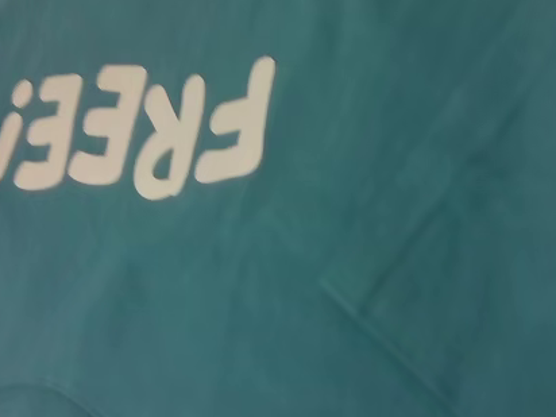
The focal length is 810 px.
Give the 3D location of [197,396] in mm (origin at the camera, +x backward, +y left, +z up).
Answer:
(-285, 28, -65)

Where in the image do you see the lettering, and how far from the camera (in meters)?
(120, 130), 0.354 meters

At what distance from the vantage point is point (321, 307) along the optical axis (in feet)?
0.86

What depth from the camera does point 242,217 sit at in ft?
0.97

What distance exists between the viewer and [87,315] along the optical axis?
1.094ft

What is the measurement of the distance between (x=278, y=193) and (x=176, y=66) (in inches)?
3.42

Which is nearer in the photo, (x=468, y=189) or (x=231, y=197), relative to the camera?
(x=468, y=189)

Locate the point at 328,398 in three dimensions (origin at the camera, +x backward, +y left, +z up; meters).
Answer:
(-0.252, -0.016, -0.059)

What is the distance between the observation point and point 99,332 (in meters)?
0.33

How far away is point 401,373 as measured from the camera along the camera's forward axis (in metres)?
0.24

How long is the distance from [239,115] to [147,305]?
80 millimetres

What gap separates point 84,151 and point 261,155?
0.10 metres

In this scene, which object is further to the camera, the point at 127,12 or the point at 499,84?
the point at 127,12

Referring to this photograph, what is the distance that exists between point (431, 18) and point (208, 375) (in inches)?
5.61

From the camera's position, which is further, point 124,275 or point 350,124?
point 124,275

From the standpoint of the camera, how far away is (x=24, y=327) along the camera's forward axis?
0.36 m

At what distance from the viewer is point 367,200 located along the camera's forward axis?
0.26 metres

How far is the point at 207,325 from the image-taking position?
29.2 cm
